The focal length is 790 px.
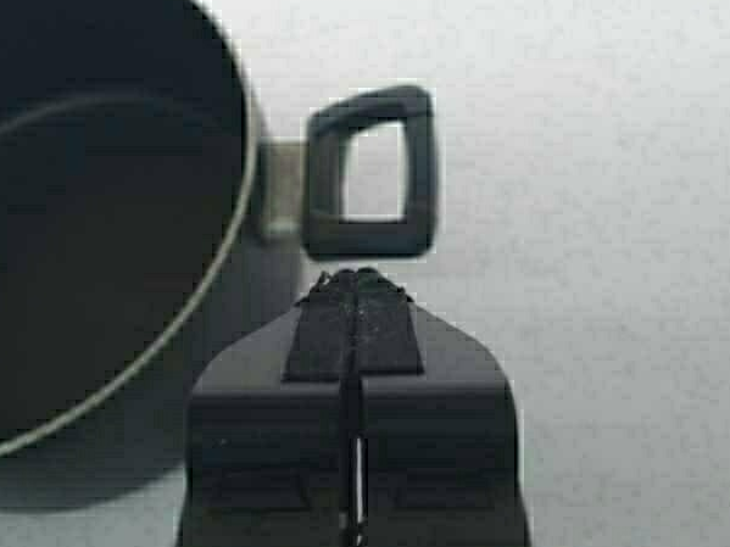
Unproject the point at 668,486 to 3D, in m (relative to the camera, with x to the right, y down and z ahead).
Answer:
(0.111, 0.078, 0.284)

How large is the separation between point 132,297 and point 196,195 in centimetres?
4.9

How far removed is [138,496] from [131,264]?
91 millimetres

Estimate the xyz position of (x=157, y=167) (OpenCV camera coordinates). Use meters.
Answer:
(-0.089, -0.045, 0.338)

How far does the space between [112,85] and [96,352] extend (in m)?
0.118

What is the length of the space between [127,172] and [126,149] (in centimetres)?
1.2

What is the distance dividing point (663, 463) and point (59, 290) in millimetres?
247

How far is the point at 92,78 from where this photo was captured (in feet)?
1.117

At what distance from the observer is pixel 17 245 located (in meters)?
0.337

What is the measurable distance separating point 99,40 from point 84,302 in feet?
0.352

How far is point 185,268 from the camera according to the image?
316 mm

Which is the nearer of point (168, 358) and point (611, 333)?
point (168, 358)

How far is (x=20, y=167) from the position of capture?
1.147 feet

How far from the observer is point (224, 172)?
1.075 feet

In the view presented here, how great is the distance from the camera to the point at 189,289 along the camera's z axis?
31.4 cm

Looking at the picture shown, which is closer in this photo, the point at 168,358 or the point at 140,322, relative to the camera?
the point at 168,358

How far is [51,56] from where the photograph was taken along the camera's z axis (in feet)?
1.095

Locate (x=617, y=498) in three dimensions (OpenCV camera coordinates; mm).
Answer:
(92, 82, 284)

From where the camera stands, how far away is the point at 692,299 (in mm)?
314

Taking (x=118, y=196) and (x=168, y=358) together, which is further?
(x=118, y=196)

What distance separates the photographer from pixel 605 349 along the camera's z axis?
309 mm
